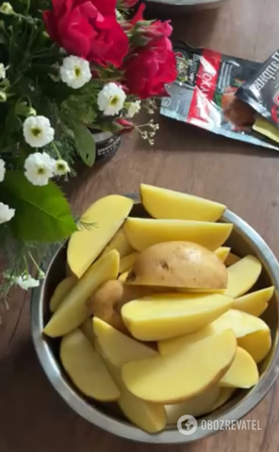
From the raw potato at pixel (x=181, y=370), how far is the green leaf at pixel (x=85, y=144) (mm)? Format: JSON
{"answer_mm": 185}

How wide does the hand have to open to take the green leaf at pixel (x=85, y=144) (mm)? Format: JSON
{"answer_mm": 14}

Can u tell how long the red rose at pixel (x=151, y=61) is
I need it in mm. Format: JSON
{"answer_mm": 56}

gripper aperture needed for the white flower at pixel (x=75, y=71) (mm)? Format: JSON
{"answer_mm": 22}

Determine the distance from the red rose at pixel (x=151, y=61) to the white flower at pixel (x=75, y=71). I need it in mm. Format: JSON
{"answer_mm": 74}

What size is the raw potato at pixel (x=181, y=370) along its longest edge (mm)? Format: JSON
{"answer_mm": 86}

